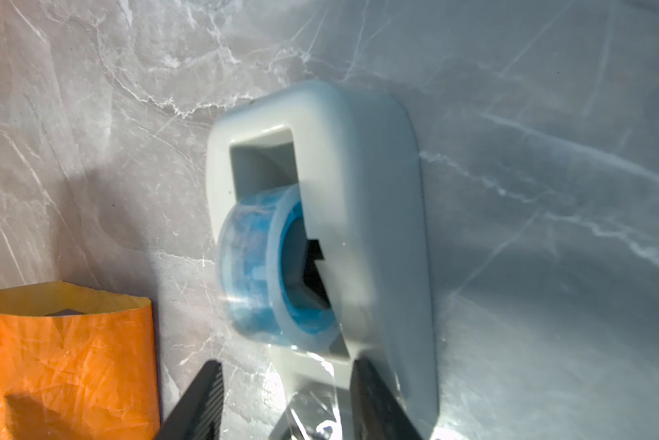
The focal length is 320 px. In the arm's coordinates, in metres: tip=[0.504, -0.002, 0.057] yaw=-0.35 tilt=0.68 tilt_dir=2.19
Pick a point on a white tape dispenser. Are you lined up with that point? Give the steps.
White tape dispenser: at (372, 213)
Spot straight below the gripper: (309, 357)
Error right in the image ≈ 0.023 m
Error up in the image ≈ 0.048 m
Image right, in the arm's axes = (cos(yaw), sin(yaw)) = (cos(-0.35), sin(-0.35)) = (0.939, -0.343)
Image up, in the arm's axes = (-sin(yaw), cos(yaw)) = (0.343, 0.939)
Move = error right * image right + error up * image up = 0.023 * (0.939, -0.343) + 0.048 * (0.343, 0.939) = (0.038, 0.037) m
Goal = tip + move = (0.504, -0.002) + (0.038, 0.037) = (0.542, 0.035) m
Length of the move = sqrt(0.038^2 + 0.037^2) = 0.053 m
Lined up (within 0.02 m)? 0.053 >= 0.02, so no
